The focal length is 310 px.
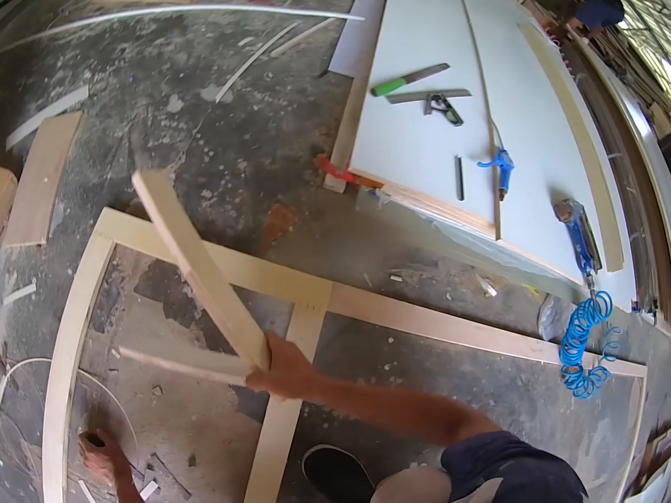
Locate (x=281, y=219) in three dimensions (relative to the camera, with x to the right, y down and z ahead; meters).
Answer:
(-0.116, -0.070, 0.653)

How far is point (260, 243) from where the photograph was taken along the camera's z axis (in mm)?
626

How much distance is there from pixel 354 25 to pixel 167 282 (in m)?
1.045

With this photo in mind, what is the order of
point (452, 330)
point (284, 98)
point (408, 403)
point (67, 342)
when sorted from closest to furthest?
1. point (408, 403)
2. point (67, 342)
3. point (452, 330)
4. point (284, 98)

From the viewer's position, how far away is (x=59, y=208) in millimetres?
507

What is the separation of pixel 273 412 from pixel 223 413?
10.5cm

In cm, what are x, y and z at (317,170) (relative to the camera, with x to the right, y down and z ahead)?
(-4.2, -18.9, 70.7)

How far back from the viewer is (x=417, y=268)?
27.64 inches

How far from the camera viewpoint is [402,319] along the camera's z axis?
0.650 metres

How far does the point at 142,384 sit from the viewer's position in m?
0.474

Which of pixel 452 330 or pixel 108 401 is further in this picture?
pixel 452 330

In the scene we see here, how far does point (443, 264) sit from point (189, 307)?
0.582 metres

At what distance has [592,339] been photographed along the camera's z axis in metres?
0.842

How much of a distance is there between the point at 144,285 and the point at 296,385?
1.242ft

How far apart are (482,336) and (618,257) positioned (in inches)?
21.71

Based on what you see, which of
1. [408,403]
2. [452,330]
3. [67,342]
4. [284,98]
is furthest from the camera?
[284,98]

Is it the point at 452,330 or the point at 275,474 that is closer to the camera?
the point at 275,474

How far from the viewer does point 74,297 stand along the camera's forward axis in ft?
1.459

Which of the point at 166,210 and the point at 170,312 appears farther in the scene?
the point at 170,312

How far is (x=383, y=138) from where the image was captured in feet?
1.920

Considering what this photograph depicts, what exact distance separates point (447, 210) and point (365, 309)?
10.44 inches

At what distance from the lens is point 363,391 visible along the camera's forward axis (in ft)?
1.272

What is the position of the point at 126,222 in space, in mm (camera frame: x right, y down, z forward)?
(-430, -63, 527)
